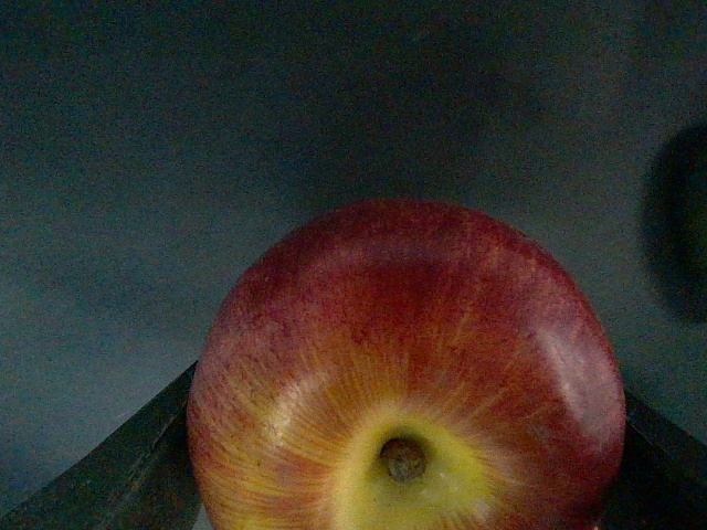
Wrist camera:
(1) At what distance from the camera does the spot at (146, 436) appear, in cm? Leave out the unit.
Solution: 7
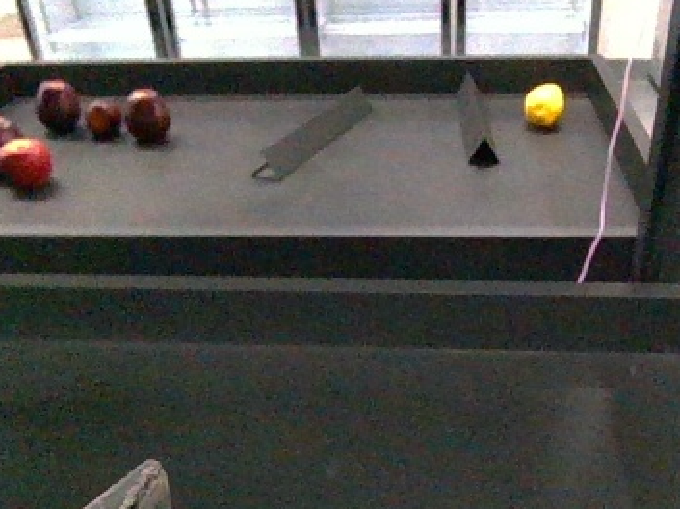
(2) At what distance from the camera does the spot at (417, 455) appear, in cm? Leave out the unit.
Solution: 67
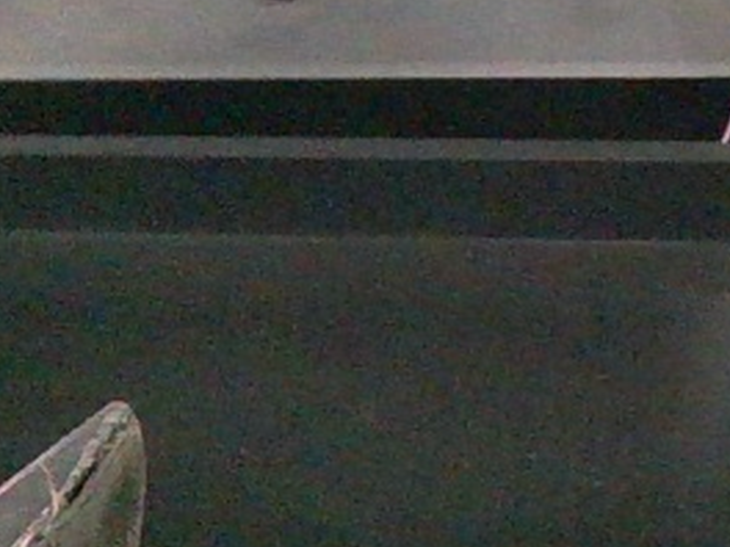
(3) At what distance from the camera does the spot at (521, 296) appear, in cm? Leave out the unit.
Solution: 76
